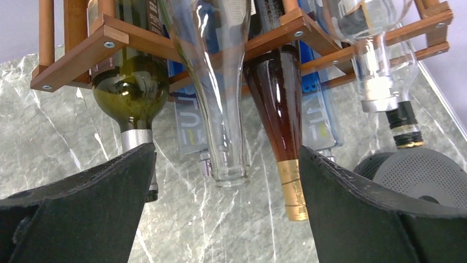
If I tell the robot to shift its gripper leftward in the camera frame, will that help it reach the dark wine bottle at [130, 76]? Answer: yes
For a person facing the camera, which one is on their right, the dark wine bottle at [130, 76] or the grey perforated disc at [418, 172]? Answer: the dark wine bottle
Rotate this image 180 degrees: would the grey perforated disc then appear lower than the dark wine bottle at [130, 76]? Answer: no
Suppose someone stood far beyond both objects, looking straight back toward the camera. Which would be farther from them, the grey perforated disc or the dark wine bottle at [130, 76]? Answer: the dark wine bottle
After the wrist spins the camera 360 degrees about its viewing axis, where does the grey perforated disc appear, right or left? Answer: right
If the grey perforated disc were moved to exactly where the dark wine bottle at [130, 76] is, would it look smaller in the photo? Answer: no
